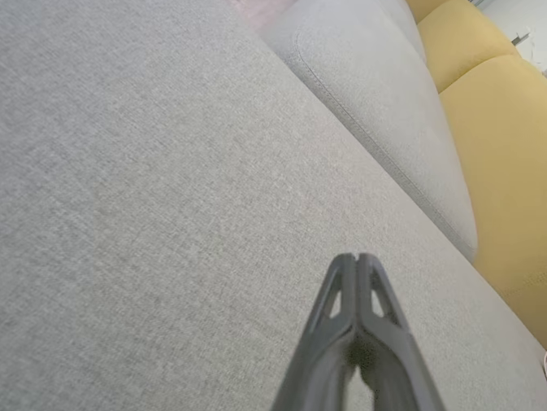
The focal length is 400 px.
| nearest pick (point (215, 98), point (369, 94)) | point (215, 98) |
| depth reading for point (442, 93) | 1549 mm |
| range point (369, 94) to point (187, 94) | 462 mm |
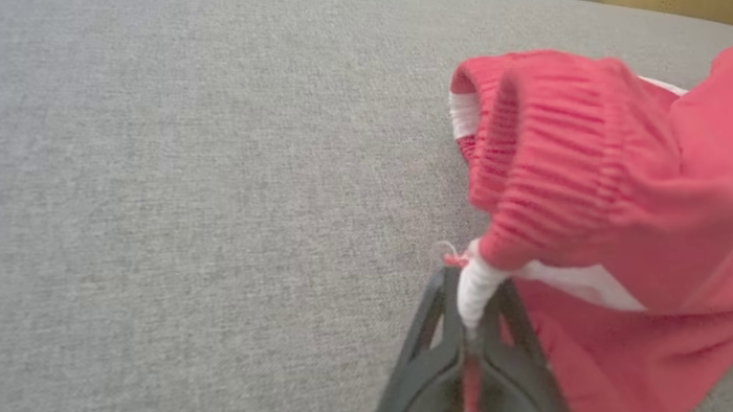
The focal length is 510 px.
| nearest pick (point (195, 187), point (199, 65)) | point (195, 187) |
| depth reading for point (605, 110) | 81 mm |
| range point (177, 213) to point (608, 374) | 137 mm |
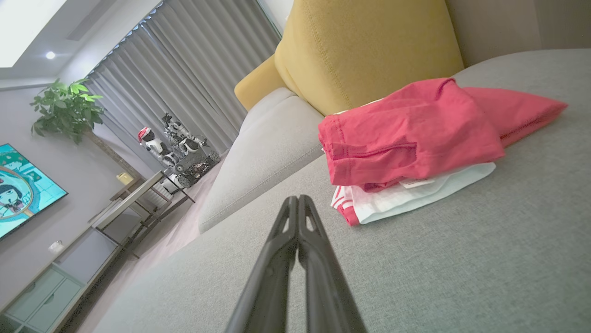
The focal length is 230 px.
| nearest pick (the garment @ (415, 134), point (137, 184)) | the garment @ (415, 134) |
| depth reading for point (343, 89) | 540 mm |
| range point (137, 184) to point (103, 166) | 545 mm |
